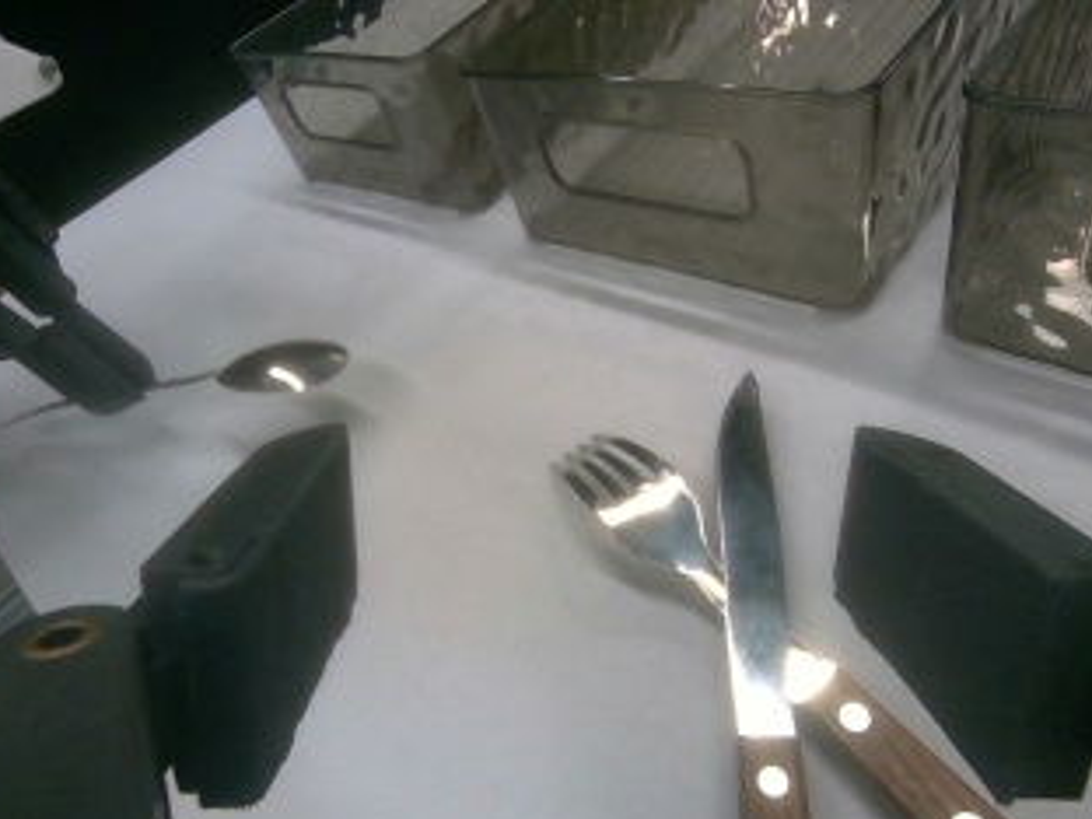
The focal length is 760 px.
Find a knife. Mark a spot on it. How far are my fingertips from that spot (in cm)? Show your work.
Where the fingertips would meet: at (587, 464), depth ≈ 11.2 cm
Knife: at (771, 778), depth ≈ 15.3 cm
Ahead = object depth - fingertip depth = 15.3 - 11.2 = 4.1 cm
Right of the fingertips ≈ 4.1 cm
Down from the fingertips ≈ 6.6 cm
Distance = √(ahead² + right² + down²) = √(4.1² + 4.1² + 6.6²) = 8.8 cm
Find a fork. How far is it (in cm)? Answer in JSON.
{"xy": [628, 484], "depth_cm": 21.3}
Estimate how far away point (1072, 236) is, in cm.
18.0
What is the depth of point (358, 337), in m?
0.320
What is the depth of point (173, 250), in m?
0.431
